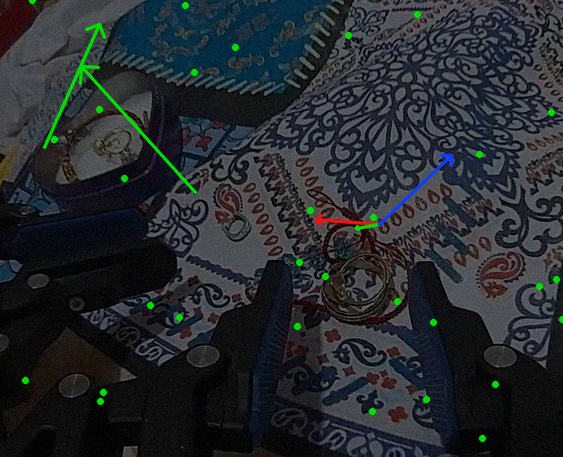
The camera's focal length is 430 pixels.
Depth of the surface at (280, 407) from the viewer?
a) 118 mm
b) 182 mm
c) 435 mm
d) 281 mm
a
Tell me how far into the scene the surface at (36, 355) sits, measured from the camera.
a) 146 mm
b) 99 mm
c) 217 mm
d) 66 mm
b
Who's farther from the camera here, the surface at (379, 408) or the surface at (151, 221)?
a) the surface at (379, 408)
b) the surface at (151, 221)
b
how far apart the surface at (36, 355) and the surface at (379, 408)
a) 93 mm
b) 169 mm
a
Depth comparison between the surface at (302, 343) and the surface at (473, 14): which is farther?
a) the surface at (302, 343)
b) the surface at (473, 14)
b
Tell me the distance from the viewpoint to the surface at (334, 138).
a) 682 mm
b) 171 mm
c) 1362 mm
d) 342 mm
b
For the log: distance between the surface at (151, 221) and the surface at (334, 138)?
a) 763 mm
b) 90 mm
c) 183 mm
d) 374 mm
b
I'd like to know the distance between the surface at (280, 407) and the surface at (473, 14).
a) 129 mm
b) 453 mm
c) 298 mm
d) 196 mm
d
